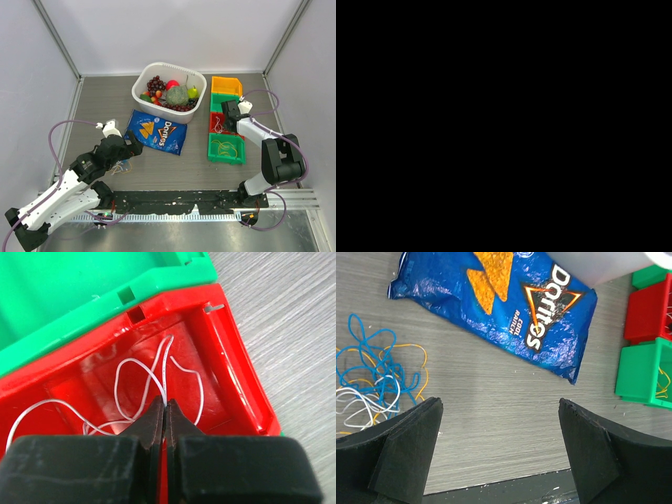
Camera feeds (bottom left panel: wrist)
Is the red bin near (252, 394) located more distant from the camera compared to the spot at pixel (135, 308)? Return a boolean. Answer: true
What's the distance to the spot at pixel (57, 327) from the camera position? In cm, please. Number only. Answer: 9.9
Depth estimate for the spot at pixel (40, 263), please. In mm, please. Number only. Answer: 166
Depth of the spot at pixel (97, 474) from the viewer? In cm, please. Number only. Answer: 3.4
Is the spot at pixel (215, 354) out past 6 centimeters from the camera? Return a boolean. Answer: true
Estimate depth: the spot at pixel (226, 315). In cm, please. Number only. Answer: 13.8
